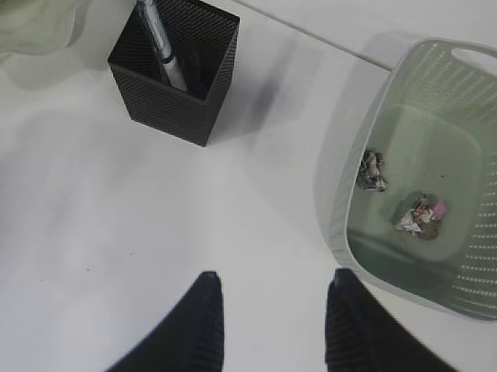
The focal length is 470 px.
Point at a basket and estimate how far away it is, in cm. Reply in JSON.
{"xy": [467, 136], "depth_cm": 46.6}
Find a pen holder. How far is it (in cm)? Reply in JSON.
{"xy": [201, 31], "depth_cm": 37.3}
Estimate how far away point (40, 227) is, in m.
0.393
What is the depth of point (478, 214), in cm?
44.4
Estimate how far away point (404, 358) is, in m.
0.078
